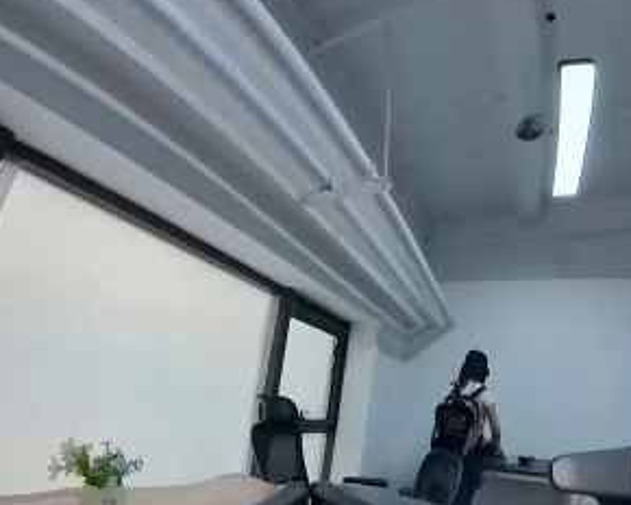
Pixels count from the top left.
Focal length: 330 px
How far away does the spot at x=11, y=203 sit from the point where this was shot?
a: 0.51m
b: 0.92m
b

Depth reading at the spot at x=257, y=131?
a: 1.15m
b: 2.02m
a

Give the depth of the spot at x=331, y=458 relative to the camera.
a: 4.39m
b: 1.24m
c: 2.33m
c

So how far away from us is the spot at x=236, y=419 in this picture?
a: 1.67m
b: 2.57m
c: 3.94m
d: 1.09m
a

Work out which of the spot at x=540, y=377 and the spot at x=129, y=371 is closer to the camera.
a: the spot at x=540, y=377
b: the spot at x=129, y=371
b

